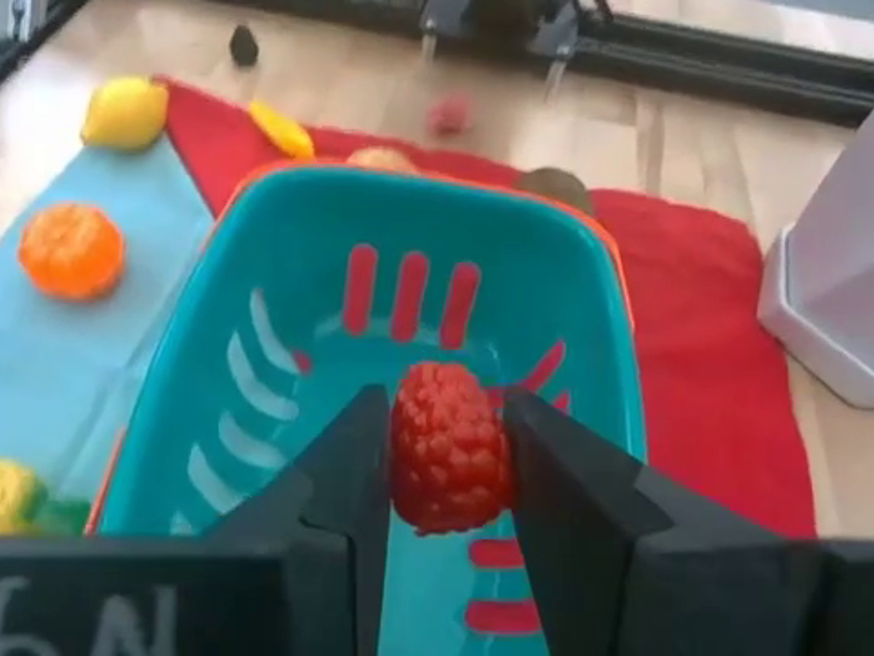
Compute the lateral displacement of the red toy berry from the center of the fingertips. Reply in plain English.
0.1 centimetres right to line up with the red toy berry.
